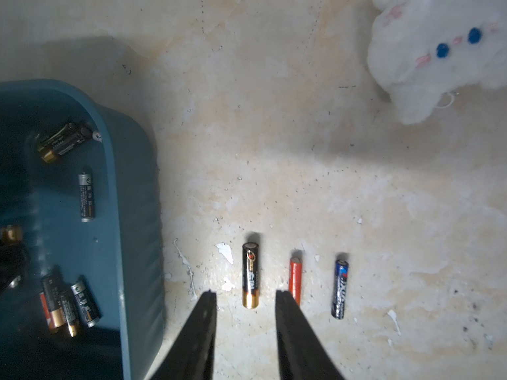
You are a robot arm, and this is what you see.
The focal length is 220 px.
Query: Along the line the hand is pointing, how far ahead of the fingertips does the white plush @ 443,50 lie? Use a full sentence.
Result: The forward distance from the fingertips along the gripper's axis to the white plush @ 443,50 is 7.8 centimeters.
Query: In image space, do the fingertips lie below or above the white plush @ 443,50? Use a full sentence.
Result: The fingertips appear below the white plush @ 443,50 in the picture.
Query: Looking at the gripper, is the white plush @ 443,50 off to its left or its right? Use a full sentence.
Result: To line up with the white plush @ 443,50, the gripper must shift right.
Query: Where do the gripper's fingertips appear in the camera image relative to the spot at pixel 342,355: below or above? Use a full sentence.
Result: In the camera image, the gripper's fingertips are above the spot at pixel 342,355.
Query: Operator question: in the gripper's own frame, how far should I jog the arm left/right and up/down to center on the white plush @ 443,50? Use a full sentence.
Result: It's 11.0 centimeters right and 9.2 centimeters up in the gripper's frame.
